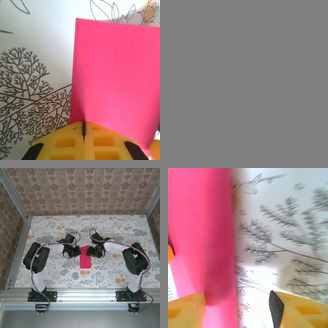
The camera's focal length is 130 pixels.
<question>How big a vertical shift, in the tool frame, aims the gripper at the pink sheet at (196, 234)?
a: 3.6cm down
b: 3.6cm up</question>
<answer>b: 3.6cm up</answer>
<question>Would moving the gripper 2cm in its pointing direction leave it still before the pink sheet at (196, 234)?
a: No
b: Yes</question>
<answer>b: Yes</answer>
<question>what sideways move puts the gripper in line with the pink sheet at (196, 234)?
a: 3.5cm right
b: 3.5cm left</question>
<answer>b: 3.5cm left</answer>
